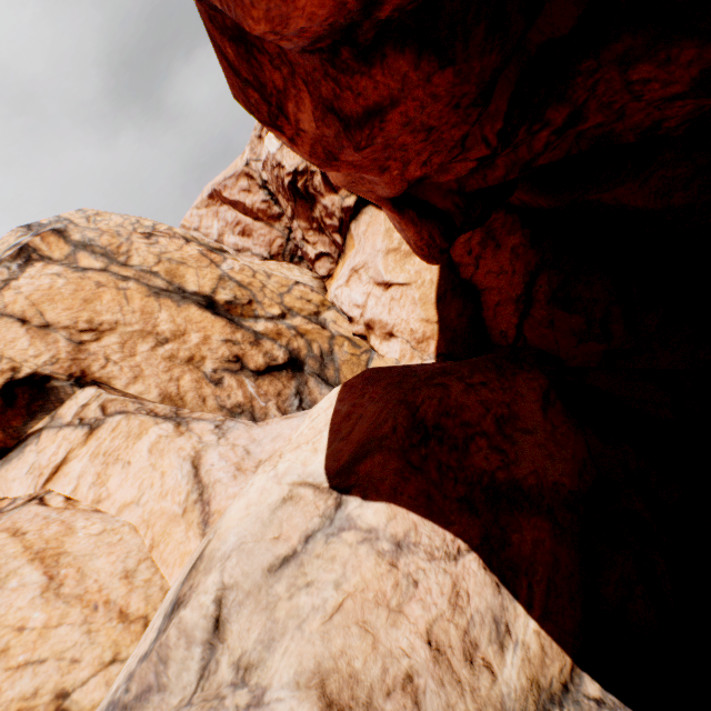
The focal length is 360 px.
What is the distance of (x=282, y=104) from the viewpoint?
12.7ft

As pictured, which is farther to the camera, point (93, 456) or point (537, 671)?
point (93, 456)

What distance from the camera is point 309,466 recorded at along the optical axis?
12.1 ft

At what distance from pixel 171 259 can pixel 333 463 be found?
18.7 m

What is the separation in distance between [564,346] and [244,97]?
606 inches

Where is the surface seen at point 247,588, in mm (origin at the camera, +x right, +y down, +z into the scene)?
(-902, 1938, 2961)

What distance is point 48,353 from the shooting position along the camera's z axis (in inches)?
507

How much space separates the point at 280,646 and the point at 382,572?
92 cm

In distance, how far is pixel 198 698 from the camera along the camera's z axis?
8.42ft

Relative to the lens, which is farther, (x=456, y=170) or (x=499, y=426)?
(x=456, y=170)

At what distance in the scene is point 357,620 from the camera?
8.94 ft

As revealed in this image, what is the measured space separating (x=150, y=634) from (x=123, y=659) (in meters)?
4.72

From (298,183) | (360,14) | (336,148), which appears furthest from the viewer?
(298,183)

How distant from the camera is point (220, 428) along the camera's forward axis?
11.0 meters

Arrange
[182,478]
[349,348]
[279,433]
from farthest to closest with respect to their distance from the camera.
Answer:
[349,348] → [279,433] → [182,478]

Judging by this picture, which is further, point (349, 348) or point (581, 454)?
point (349, 348)

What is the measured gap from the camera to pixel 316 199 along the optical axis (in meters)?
23.1

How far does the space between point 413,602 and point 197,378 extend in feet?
47.5

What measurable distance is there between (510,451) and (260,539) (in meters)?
2.86

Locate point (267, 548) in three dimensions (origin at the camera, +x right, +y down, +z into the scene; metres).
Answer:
(-0.77, 1.68, 3.09)

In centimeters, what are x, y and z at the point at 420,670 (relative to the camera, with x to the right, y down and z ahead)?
(49, 237, 267)

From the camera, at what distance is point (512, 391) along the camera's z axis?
433 cm

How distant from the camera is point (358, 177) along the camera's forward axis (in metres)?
7.21
